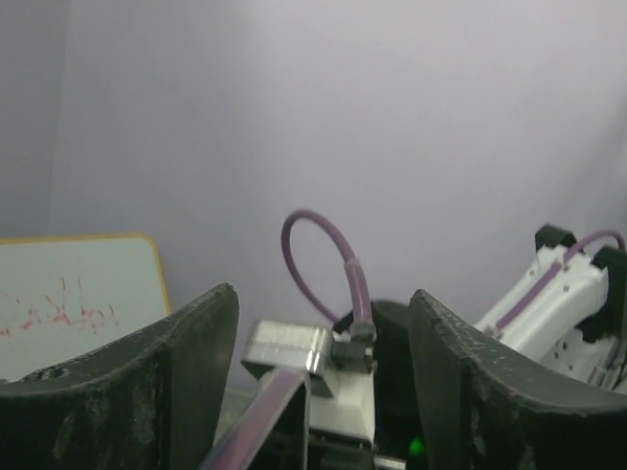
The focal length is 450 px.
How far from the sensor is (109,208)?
2.530 ft

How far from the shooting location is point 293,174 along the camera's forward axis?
74.9 cm

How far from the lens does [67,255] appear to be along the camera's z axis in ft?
2.04

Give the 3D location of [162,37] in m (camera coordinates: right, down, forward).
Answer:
(-0.230, -0.304, 0.709)

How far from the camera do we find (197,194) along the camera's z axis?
761 millimetres

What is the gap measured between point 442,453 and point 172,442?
57 millimetres

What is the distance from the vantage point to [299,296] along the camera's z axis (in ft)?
2.61

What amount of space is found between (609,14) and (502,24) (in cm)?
17.5

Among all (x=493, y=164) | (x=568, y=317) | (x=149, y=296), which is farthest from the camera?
(x=493, y=164)

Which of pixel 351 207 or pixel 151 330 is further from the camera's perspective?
pixel 351 207

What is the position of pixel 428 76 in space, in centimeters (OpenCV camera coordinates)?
(18.5, -25.2, 71.3)

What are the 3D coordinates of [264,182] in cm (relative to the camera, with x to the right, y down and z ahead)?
(-7.9, -8.6, 75.3)

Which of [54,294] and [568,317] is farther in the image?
[54,294]

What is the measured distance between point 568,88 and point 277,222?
0.53 meters

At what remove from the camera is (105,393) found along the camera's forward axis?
6.7 centimetres

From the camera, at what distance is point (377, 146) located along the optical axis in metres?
0.74

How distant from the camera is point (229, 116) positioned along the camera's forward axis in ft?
2.40

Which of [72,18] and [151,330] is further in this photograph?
[72,18]

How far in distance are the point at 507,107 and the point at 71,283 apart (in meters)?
0.70

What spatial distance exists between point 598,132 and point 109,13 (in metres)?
0.81

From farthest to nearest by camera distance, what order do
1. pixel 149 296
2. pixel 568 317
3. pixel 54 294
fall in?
1. pixel 149 296
2. pixel 54 294
3. pixel 568 317

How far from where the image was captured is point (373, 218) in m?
0.76

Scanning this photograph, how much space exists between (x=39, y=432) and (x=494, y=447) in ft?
0.20
